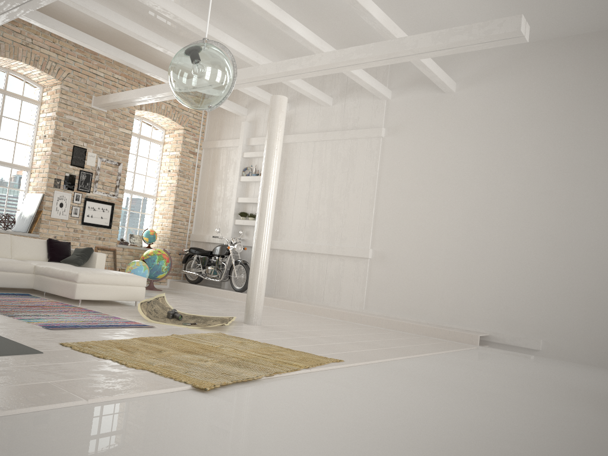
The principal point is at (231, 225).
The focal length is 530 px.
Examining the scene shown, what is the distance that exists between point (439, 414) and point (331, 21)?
670 centimetres

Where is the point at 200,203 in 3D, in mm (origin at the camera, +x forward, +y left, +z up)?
(12610, 716, 508)

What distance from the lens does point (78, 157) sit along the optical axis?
33.6 ft

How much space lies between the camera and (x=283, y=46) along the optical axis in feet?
31.5

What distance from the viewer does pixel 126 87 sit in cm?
1101

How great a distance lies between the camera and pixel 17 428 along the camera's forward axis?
2.29 meters

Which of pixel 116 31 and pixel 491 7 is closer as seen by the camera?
pixel 491 7

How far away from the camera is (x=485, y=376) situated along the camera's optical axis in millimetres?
5245

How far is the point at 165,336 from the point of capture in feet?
16.7

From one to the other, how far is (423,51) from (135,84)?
6664 millimetres

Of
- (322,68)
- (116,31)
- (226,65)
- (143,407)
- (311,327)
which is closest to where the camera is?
(143,407)

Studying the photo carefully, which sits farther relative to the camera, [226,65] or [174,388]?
[226,65]

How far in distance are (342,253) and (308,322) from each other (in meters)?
2.06

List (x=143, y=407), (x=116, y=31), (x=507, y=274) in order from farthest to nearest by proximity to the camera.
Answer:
(x=116, y=31), (x=507, y=274), (x=143, y=407)

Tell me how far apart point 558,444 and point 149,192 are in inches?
408

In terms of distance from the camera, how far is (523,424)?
3.47 metres

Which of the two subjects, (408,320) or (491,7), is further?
(408,320)

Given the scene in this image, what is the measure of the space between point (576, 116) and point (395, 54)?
3.43 meters

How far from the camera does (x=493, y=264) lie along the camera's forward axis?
8233 mm

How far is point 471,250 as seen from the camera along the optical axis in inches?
334

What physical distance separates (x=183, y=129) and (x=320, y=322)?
19.4 feet

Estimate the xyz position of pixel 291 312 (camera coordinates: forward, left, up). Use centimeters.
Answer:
(980, -113, -161)

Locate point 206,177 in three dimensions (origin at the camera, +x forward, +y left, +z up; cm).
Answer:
(1259, 57, 113)
